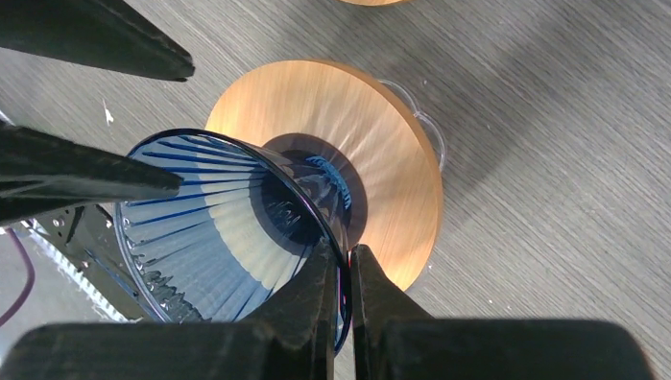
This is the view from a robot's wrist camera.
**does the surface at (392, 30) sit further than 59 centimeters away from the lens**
no

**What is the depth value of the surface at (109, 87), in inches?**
14.1 inches

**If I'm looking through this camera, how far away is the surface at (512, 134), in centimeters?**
22.8 centimeters

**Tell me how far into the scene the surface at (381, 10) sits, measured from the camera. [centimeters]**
23.8 centimeters

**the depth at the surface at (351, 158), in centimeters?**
17.0 centimeters

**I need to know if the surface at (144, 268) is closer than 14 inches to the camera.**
yes

